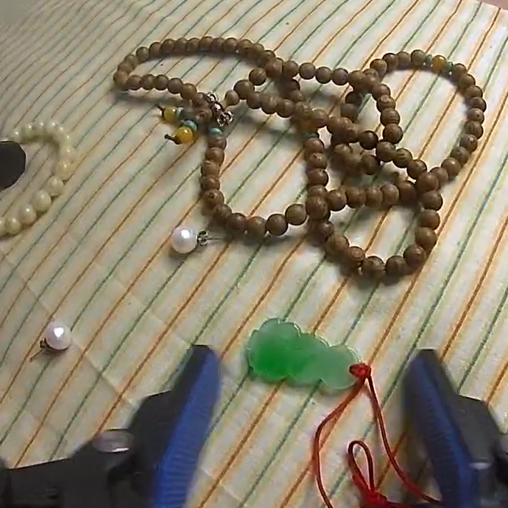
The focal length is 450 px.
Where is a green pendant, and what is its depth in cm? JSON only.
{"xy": [300, 357], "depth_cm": 12.2}
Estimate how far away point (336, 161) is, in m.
0.15
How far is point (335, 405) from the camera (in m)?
0.12
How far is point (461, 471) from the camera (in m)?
0.07
